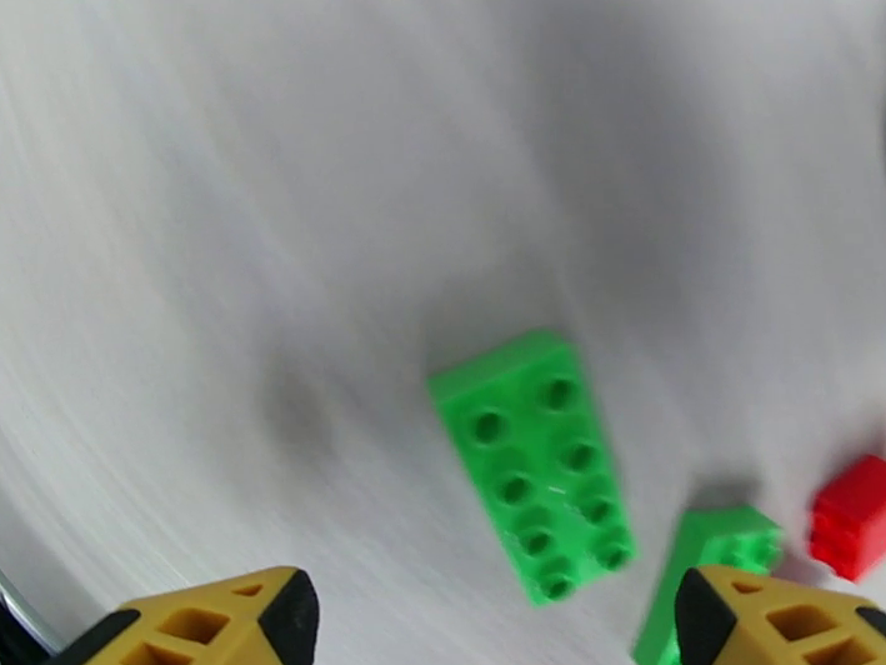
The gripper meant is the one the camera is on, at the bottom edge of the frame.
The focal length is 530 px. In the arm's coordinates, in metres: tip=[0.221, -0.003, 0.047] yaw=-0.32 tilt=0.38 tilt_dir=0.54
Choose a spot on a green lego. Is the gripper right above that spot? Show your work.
Green lego: at (531, 465)
Going straight down, the gripper lands at: (445, 510)
Error right in the picture ≈ 0.015 m
Error up in the picture ≈ 0.021 m
Picture right, in the arm's axes = (cos(yaw), sin(yaw)) = (cos(-0.32), sin(-0.32)) = (0.949, -0.315)
Picture up, in the arm's axes = (-sin(yaw), cos(yaw)) = (0.315, 0.949)
Move = error right * picture right + error up * picture up = 0.015 * (0.949, -0.315) + 0.021 * (0.315, 0.949) = (0.021, 0.015) m
New position = tip + move = (0.221, -0.003) + (0.021, 0.015) = (0.242, 0.012) m
Length of the move = sqrt(0.021^2 + 0.015^2) = 0.026 m
Lined up (within 0.02 m)? 0.026 >= 0.02, so no
